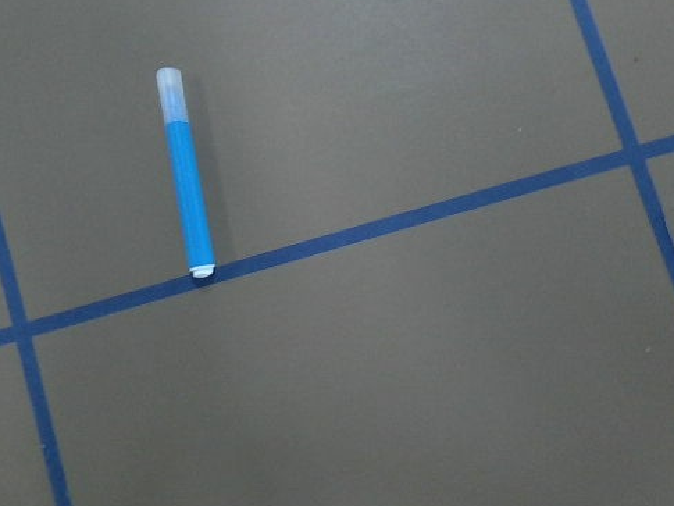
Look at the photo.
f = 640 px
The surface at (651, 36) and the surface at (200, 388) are 13.9 inches apart.
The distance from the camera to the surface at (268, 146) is 15.9 inches.
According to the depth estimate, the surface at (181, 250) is 15.8 inches from the camera.
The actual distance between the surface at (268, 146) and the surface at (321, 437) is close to 7.2 inches.
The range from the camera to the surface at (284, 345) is 15.6 inches.
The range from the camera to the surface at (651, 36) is 15.7 inches.
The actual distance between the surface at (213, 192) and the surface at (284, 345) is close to 4.2 inches.
